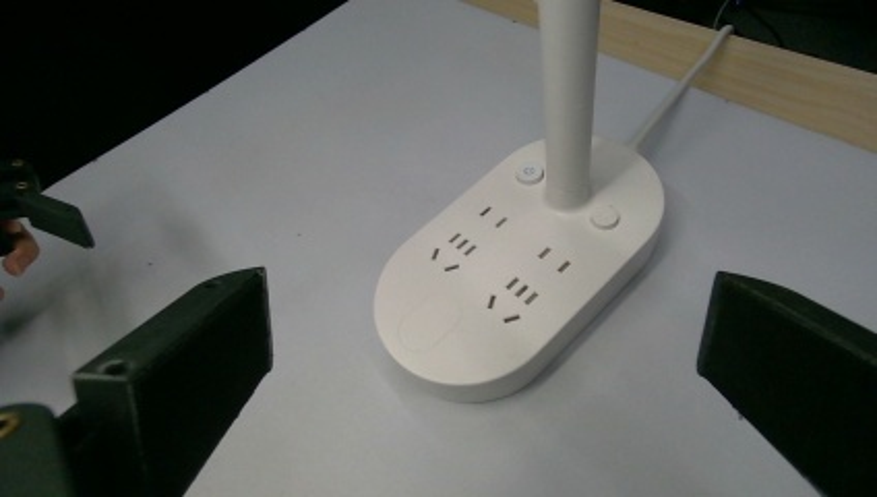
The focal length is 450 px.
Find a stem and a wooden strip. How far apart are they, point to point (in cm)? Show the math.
Stem: at (567, 94), depth: about 18.6 cm
Wooden strip: at (787, 77), depth: about 30.4 cm
Gap in the image plane: about 19.2 cm
Depth gap = 30.4 - 18.6 = 11.8 cm
Distance = sqrt(gap in the image plane^2 + depth gap^2) = sqrt(19.2^2 + 11.8^2) = 22.5 cm
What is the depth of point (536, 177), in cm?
26.0
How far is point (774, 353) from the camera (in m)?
0.075
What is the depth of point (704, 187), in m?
0.268
